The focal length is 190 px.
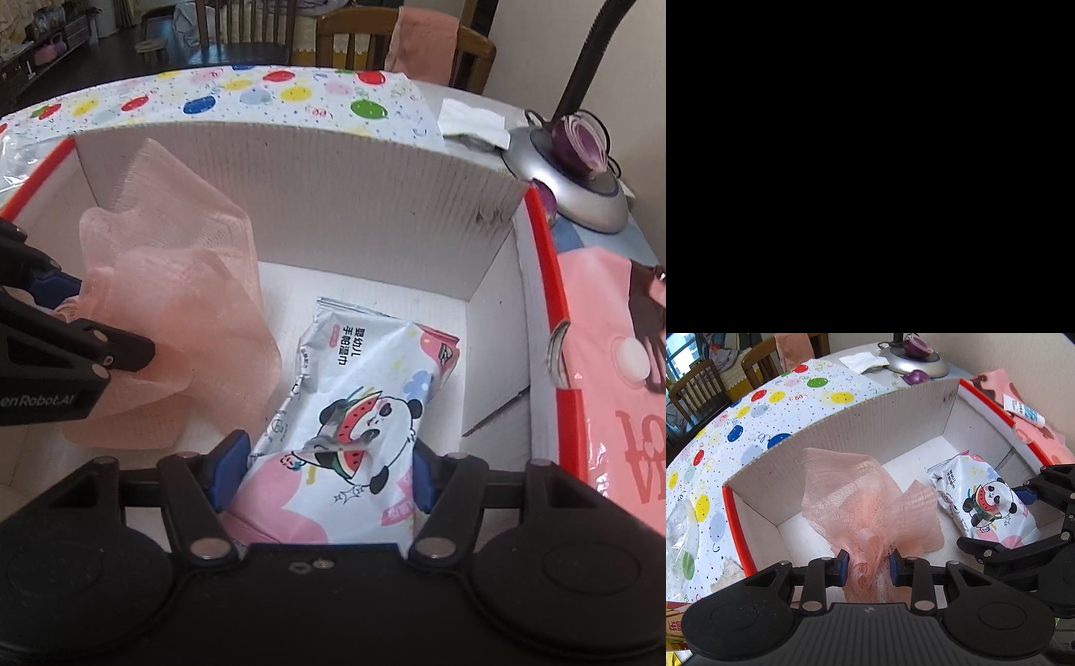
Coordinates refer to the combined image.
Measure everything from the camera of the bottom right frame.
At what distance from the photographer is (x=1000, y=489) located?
156 mm

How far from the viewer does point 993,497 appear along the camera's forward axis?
0.521 feet

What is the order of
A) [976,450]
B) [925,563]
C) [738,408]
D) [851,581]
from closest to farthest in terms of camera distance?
[925,563]
[851,581]
[976,450]
[738,408]

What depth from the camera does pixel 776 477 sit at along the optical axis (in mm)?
157

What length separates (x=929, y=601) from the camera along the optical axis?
0.062m

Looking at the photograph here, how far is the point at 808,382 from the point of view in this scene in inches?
13.82

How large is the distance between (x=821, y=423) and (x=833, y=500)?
0.212ft

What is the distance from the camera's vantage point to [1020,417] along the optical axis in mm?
308

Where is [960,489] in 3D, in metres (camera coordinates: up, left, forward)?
(0.014, -0.096, 0.186)

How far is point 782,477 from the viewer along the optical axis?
162 mm

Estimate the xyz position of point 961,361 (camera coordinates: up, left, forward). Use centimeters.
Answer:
(42.9, -27.8, 41.0)

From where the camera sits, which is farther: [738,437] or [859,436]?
[738,437]

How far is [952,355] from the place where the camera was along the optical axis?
0.415 m

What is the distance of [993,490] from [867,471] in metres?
0.126

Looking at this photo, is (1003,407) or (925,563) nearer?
(925,563)

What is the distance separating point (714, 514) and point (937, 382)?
0.356 meters

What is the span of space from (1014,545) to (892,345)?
19.35 inches
